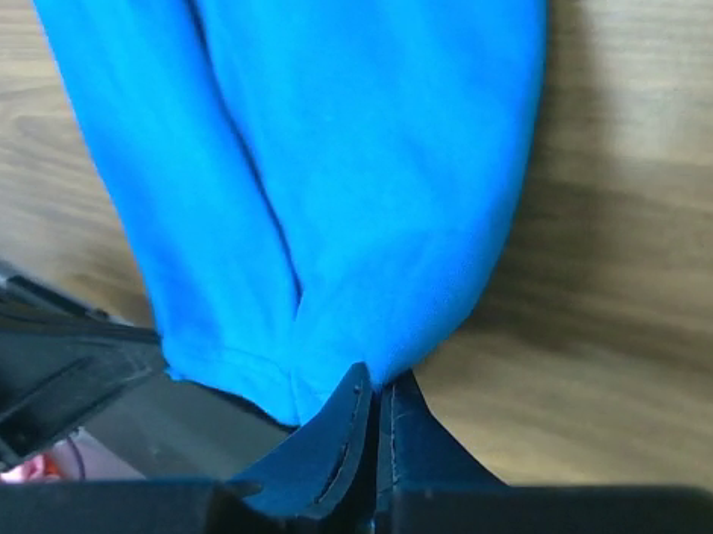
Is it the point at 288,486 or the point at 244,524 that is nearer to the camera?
the point at 244,524

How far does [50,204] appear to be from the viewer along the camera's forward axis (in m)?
0.383

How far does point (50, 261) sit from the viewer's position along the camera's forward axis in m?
0.430

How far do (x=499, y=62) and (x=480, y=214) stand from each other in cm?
3.6

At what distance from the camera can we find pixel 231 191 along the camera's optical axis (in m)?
0.219

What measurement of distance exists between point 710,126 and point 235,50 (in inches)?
5.46

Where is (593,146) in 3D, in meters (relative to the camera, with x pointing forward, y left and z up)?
(0.132, -0.053, 0.027)

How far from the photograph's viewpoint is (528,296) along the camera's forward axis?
16.1 centimetres

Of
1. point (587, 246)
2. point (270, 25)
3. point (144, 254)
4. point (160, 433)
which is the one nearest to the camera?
point (587, 246)

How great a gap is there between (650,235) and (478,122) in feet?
0.158

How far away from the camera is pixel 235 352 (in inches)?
10.09

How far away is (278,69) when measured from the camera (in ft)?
0.598

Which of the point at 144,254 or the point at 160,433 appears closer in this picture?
the point at 144,254

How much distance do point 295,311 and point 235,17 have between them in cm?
9.9

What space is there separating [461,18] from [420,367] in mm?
113

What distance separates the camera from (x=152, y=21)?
8.17 inches

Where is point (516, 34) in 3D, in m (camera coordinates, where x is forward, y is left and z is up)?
(0.133, -0.036, 0.052)

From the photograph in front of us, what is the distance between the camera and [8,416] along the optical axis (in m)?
0.268

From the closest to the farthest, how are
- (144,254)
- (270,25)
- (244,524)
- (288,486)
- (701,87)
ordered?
(244,524) < (288,486) < (701,87) < (270,25) < (144,254)

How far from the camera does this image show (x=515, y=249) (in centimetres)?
15.8

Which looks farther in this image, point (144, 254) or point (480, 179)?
point (144, 254)

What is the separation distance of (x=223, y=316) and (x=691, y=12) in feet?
0.647

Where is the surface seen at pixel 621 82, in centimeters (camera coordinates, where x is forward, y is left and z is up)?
(12.2, -5.5, 3.8)
